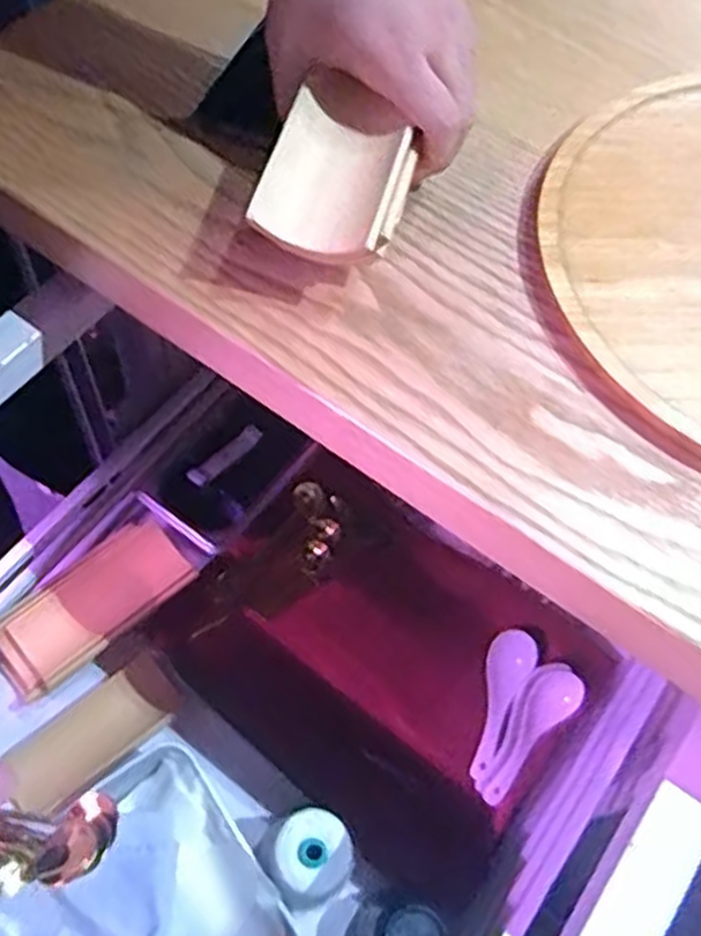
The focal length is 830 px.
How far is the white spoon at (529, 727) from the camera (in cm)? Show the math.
Edges: (572, 671), (475, 789)
Actual size parallel to the image plane ≈ 13.4 cm
Size in the image = √((572 - 475)² + (789 - 671)²) = 153 px
Distance from the camera = focal length · actual size / size in the image = 830 · 13.4 / 153 = 72.7 cm
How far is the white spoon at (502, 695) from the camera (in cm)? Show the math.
Edges: (525, 631), (474, 789)
Actual size parallel to the image plane ≈ 14.7 cm
Size in the image = √((525 - 474)² + (789 - 631)²) = 166 px
Distance from the camera = focal length · actual size / size in the image = 830 · 14.7 / 166 = 73.5 cm
